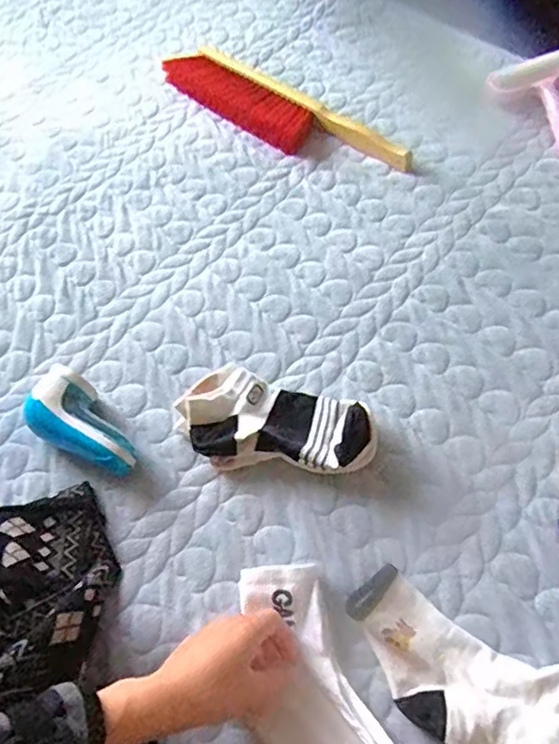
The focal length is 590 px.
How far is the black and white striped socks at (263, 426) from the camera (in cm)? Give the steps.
Edges: (174, 408), (371, 416)
Physical span: about 19.6 cm
Span in pixels = sqrt((371 - 174)^2 + (416 - 408)^2) = 197 px
Distance = focal length * physical span / span in pixels = 590 * 19.6 / 197 = 58.7 cm
